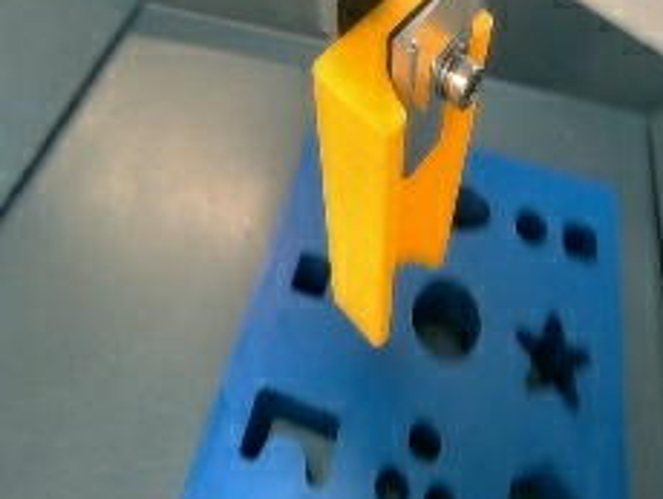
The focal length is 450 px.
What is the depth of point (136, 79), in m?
0.45
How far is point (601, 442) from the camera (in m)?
0.25
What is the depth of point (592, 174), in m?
0.39
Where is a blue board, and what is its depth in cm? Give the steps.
Position in the image: (485, 439)
Edges: (235, 356), (620, 381)
Apparent span = √((620 − 235)² + (381 − 356)²) = 386 px
Actual span ≈ 22.9 cm
Distance from the camera = focal length × actual span ÷ apparent span = 450 × 22.9 ÷ 386 = 26.7 cm
